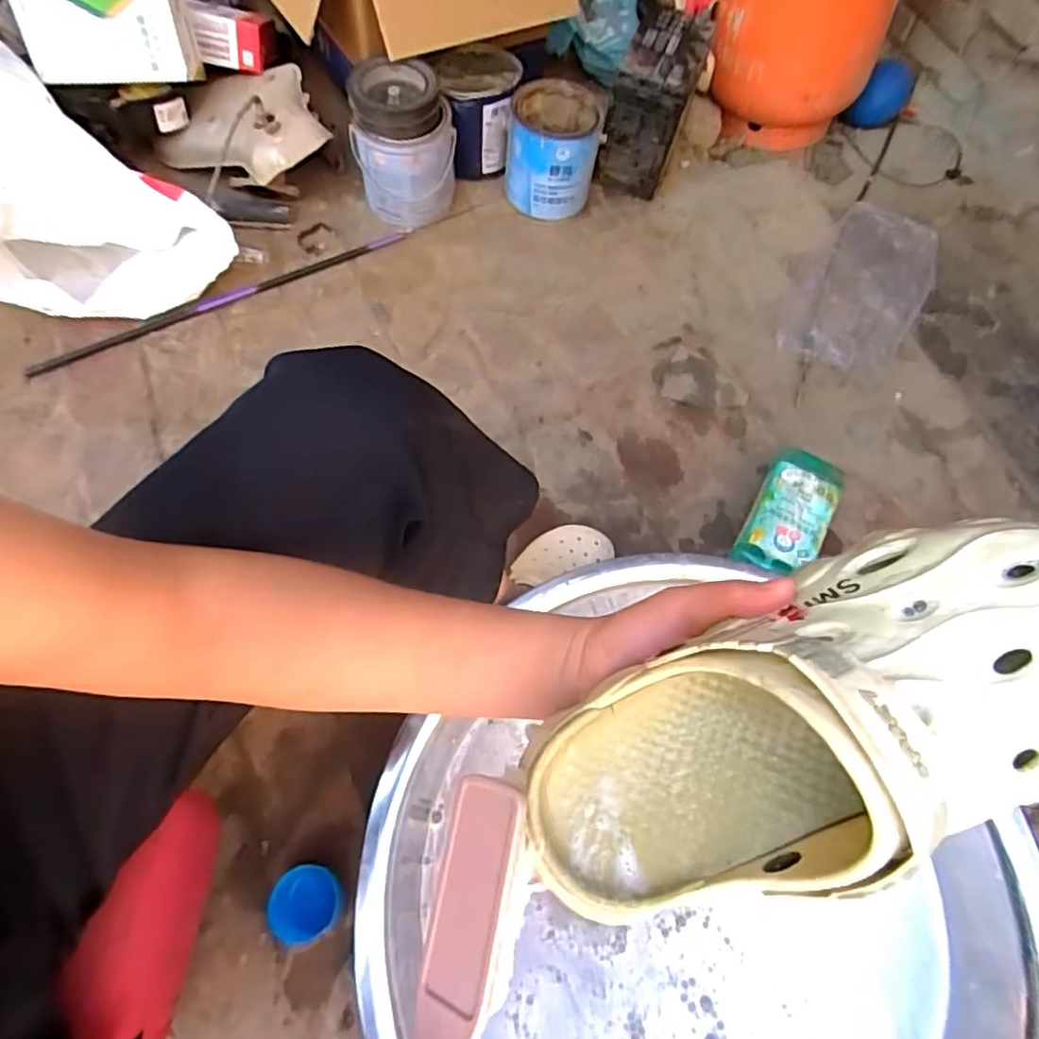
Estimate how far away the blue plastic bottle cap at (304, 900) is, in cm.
64.3
